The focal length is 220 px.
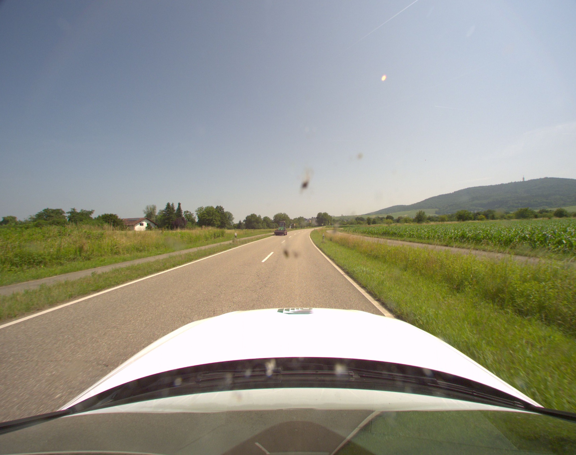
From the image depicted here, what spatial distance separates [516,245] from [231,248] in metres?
16.7

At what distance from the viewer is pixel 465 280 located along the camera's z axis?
4.62 metres

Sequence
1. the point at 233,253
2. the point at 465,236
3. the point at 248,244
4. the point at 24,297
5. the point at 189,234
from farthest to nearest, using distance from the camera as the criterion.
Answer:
the point at 189,234
the point at 248,244
the point at 465,236
the point at 233,253
the point at 24,297

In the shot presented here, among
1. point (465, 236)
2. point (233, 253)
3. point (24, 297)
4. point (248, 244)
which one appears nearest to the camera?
point (24, 297)

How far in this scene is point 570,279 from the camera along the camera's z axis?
3653mm

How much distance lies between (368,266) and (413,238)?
1309cm

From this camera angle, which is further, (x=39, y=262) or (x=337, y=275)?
(x=39, y=262)

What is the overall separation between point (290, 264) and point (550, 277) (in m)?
7.06

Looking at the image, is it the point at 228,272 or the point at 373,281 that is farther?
the point at 228,272

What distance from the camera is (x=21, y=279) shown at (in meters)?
7.31

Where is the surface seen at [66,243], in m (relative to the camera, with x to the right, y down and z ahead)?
(-11.03, 0.84, 10.52)

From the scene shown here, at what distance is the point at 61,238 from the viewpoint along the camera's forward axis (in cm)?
1144

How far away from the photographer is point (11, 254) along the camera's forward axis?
8.43 m

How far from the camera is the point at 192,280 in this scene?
632 cm

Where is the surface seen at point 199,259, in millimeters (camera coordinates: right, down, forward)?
(-4459, 1592, 10362)

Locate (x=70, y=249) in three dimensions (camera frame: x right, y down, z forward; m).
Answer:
(-10.65, 1.10, 10.37)

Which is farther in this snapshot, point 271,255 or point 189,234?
point 189,234

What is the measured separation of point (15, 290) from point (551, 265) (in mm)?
12612

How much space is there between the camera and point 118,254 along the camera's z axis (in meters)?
13.1

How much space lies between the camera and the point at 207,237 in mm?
25909

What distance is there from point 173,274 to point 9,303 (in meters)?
3.33

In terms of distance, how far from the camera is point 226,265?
895 cm

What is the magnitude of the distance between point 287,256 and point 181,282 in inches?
248
